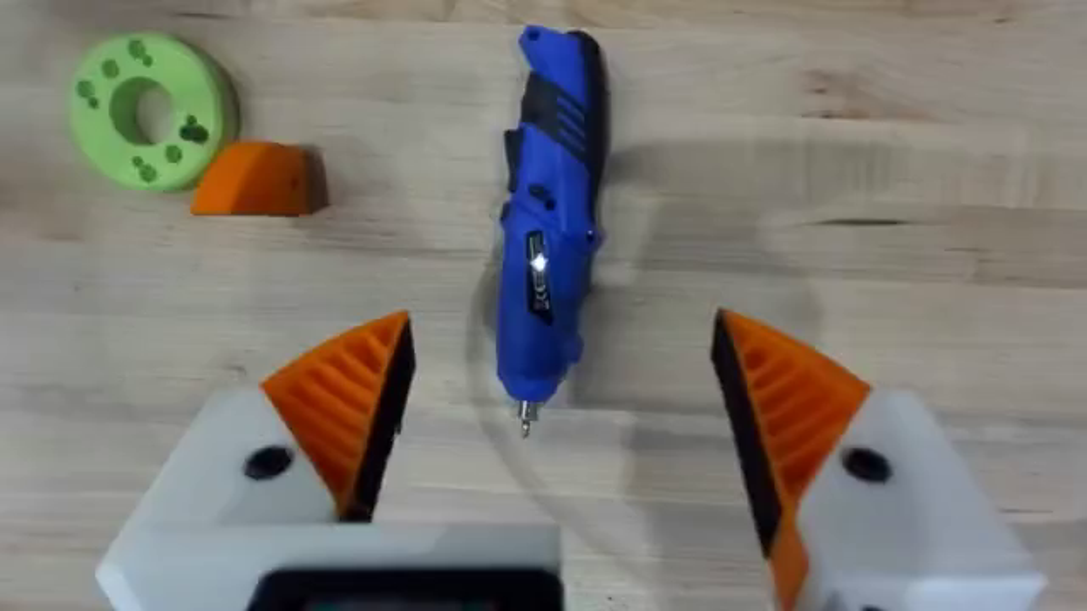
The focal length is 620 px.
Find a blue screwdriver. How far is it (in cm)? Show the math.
Location: (547, 240)
Edge pixels: (501, 225), (599, 231)
Size in pixels = √((599 − 501)² + (231 − 225)²) = 98 px
Actual size ≈ 5.4 cm
Depth = focal length × actual size / size in pixels = 620 × 5.4 / 98 = 34.2 cm
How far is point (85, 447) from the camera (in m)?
0.400
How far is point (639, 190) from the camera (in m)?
0.365
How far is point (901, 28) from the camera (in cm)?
34.8
